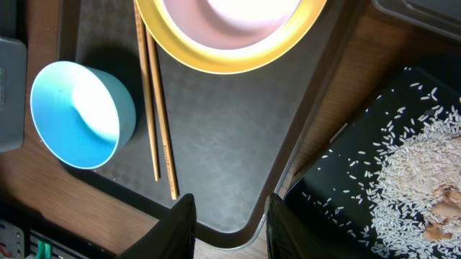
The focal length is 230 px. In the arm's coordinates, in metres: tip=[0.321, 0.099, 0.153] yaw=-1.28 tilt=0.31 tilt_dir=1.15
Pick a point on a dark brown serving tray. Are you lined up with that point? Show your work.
Dark brown serving tray: at (240, 114)
Where the gripper would land: (264, 127)
Gap right in the picture ≈ -0.026 m
Gap up in the picture ≈ 0.013 m
Picture right, in the arm's axes = (cos(yaw), sin(yaw)) = (cos(-1.28), sin(-1.28)) = (0.287, -0.958)
Picture up, in the arm's axes = (-sin(yaw), cos(yaw)) = (0.958, 0.287)
Move = gap right × picture right + gap up × picture up = -0.026 × (0.287, -0.958) + 0.013 × (0.958, 0.287) = (0.005, 0.029) m
Target = tip + move = (0.321, 0.099) + (0.005, 0.029) = (0.326, 0.128) m
Distance to move = √(0.005² + 0.029²) = 0.029 m
Lined up (within 0.02 m)? 0.029 ≥ 0.02, so no
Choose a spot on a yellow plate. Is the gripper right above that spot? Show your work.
Yellow plate: at (217, 61)
Where the gripper would land: (264, 127)
Gap right in the picture ≈ -0.049 m
Gap up in the picture ≈ 0.068 m
Picture right, in the arm's axes = (cos(yaw), sin(yaw)) = (cos(-1.28), sin(-1.28)) = (0.287, -0.958)
Picture up, in the arm's axes = (-sin(yaw), cos(yaw)) = (0.958, 0.287)
Move = gap right × picture right + gap up × picture up = -0.049 × (0.287, -0.958) + 0.068 × (0.958, 0.287) = (0.051, 0.066) m
Target = tip + move = (0.321, 0.099) + (0.051, 0.066) = (0.372, 0.165) m
Distance to move = √(0.051² + 0.066²) = 0.083 m
Lined up (within 0.02 m)? 0.083 ≥ 0.02, so no
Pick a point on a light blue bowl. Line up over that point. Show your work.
Light blue bowl: at (82, 106)
Where the gripper would land: (264, 127)
Gap right in the picture ≈ -0.237 m
Gap up in the picture ≈ 0.014 m
Picture right, in the arm's axes = (cos(yaw), sin(yaw)) = (cos(-1.28), sin(-1.28)) = (0.287, -0.958)
Picture up, in the arm's axes = (-sin(yaw), cos(yaw)) = (0.958, 0.287)
Move = gap right × picture right + gap up × picture up = -0.237 × (0.287, -0.958) + 0.014 × (0.958, 0.287) = (-0.055, 0.231) m
Target = tip + move = (0.321, 0.099) + (-0.055, 0.231) = (0.266, 0.330) m
Distance to move = √((-0.055)² + 0.231²) = 0.237 m
Already lined up (within 0.02 m)? 0.237 ≥ 0.02, so no
